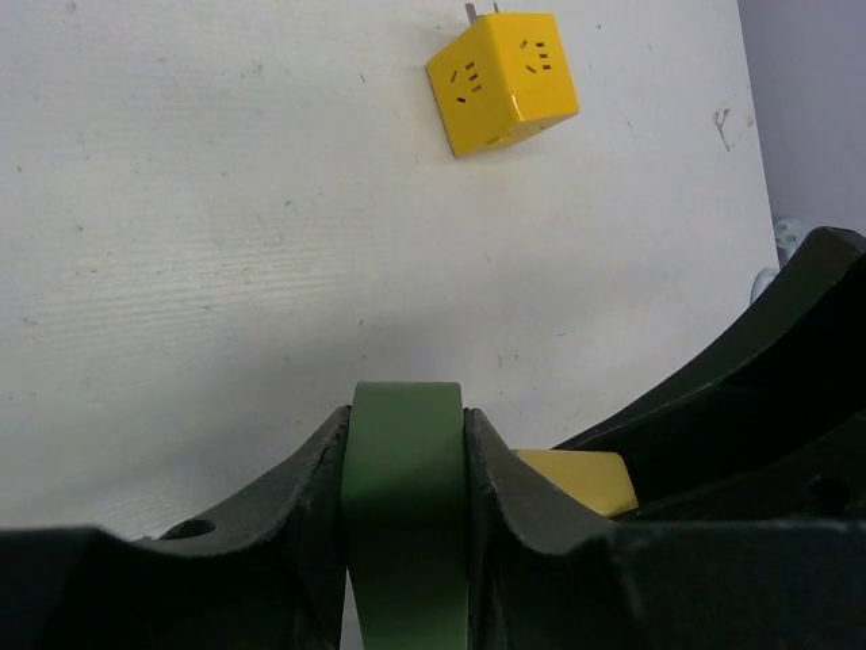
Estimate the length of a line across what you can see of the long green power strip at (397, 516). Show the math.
Actual span ~ 2.6 cm
Edges: (343, 517), (466, 515)
Span in pixels = sqrt((466 - 343)**2 + (517 - 515)**2) = 123 px
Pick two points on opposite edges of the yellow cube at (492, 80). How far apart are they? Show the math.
Actual span ~ 7.8 cm
Edges: (436, 99), (564, 58)
Span in pixels = sqrt((564 - 436)**2 + (99 - 58)**2) = 134 px
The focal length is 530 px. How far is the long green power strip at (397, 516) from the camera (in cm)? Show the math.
Depth = focal length * actual span / span in pixels = 530 * 2.6 / 123 = 11.2 cm
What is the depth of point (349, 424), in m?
0.126
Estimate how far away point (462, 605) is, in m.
0.132
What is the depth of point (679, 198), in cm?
48.7
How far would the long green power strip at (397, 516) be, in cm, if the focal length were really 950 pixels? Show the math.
Depth = focal length * actual span / span in pixels = 950 * 2.6 / 123 = 20.1 cm
